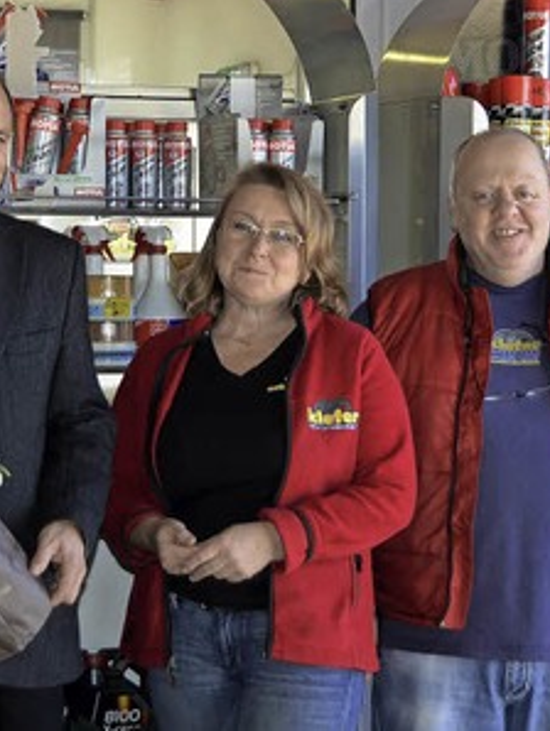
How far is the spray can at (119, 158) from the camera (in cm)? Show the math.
Edge pixels: (118, 118), (117, 208)
Real size ≈ 20.8 cm
Size in the image = √((118 - 117)² + (208 - 118)²) = 90 px
Focal length ≈ 1820 px
Distance = focal length × real size / size in the image = 1820 × 20.8 / 90 = 420.6 cm
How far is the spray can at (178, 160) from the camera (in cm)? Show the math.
Edge pixels: (175, 121), (175, 209)
Real size ≈ 20.7 cm
Size in the image = 209 - 121 = 88 px
Distance = focal length × real size / size in the image = 1820 × 20.7 / 88 = 428.1 cm
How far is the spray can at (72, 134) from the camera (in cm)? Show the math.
Edge pixels: (78, 96), (71, 174)
Real size ≈ 17.8 cm
Size in the image = √((78 - 71)² + (174 - 96)²) = 78 px
Distance = focal length × real size / size in the image = 1820 × 17.8 / 78 = 415.3 cm
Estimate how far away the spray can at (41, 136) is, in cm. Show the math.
Edge pixels: (49, 96), (37, 176)
Real size ≈ 18.1 cm
Size in the image = √((49 - 37)² + (176 - 96)²) = 81 px
Distance = focal length × real size / size in the image = 1820 × 18.1 / 81 = 406.7 cm
